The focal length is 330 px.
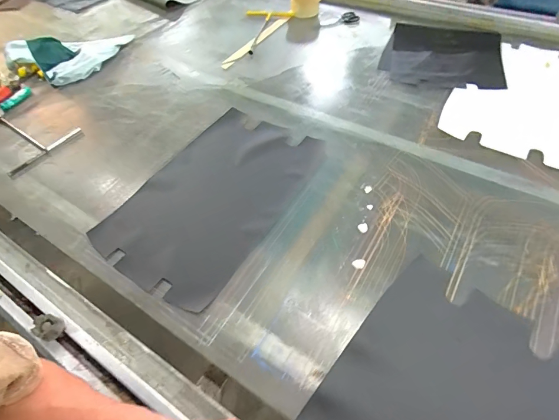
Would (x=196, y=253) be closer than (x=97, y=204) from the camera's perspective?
Yes

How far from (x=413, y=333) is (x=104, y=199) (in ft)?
2.226

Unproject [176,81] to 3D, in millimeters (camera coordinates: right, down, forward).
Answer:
(-305, -382, 973)

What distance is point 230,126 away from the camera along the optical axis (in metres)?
0.822

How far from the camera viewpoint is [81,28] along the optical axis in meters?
1.271

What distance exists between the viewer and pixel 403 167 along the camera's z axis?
0.706 metres

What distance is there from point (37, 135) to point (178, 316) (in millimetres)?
697

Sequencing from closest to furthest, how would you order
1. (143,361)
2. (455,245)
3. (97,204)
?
(143,361) → (455,245) → (97,204)

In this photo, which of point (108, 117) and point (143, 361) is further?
point (108, 117)

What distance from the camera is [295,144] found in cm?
78.8

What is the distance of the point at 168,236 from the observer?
2.175 feet

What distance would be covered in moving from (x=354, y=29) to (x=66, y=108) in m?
0.912

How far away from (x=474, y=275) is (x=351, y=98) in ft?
1.739

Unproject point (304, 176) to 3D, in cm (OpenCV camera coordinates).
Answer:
(5.5, -7.3, 72.1)

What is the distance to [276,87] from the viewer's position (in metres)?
0.912

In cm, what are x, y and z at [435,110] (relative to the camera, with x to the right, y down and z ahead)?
(38.3, -24.5, 80.6)

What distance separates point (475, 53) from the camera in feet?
3.052

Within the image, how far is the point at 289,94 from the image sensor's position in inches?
34.97

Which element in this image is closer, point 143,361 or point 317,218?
point 143,361

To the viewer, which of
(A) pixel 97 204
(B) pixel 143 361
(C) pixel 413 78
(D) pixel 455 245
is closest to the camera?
(B) pixel 143 361

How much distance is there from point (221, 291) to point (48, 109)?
0.808m

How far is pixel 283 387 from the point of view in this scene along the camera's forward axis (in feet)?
1.568

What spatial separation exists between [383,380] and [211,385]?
10.66 inches
